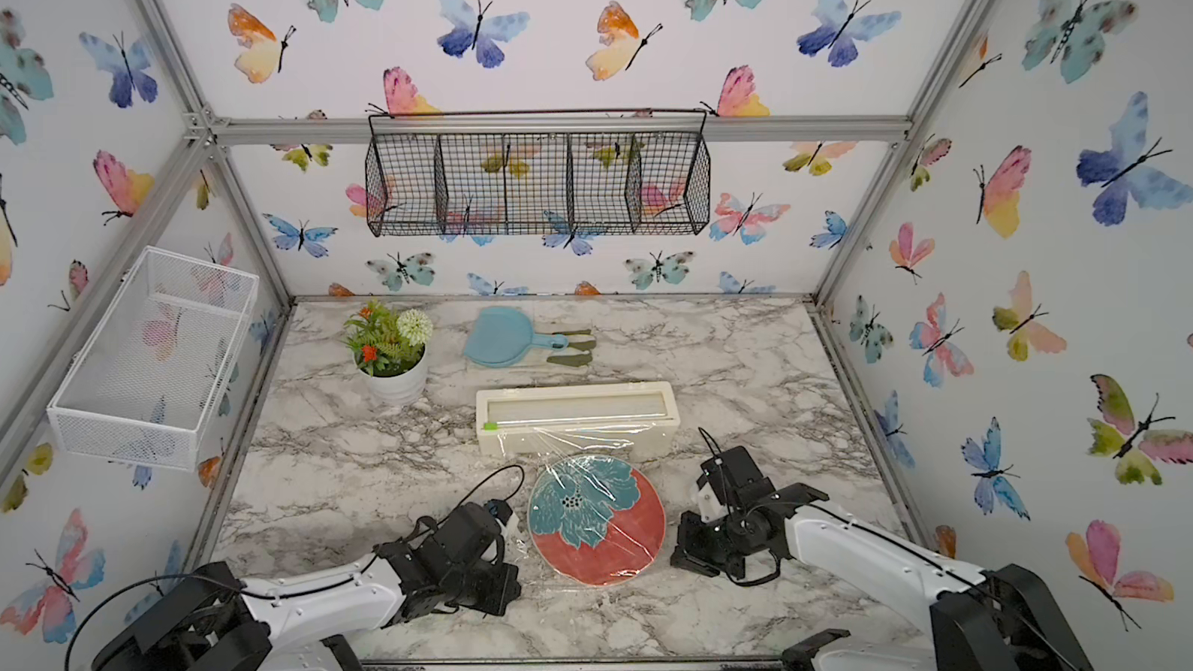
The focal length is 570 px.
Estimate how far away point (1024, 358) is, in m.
0.762
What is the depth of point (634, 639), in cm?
81.0
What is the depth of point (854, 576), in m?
0.549
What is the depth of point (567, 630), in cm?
81.7
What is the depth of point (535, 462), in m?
0.985
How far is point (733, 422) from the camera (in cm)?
104.0
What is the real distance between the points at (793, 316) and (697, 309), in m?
0.208
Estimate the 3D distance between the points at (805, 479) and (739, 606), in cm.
26.4
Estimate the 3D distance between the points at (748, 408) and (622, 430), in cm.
28.0
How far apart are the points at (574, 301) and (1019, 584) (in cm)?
89.1
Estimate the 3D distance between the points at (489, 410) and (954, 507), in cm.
81.0
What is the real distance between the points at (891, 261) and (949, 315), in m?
0.172
